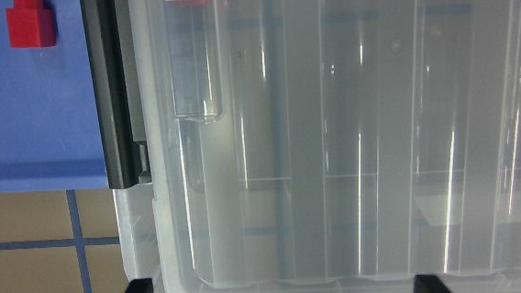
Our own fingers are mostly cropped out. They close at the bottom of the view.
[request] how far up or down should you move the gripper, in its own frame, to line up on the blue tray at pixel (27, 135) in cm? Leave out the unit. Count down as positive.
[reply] -2.0
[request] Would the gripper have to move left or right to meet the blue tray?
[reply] left
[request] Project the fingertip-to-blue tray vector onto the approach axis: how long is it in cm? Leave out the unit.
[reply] 30.5
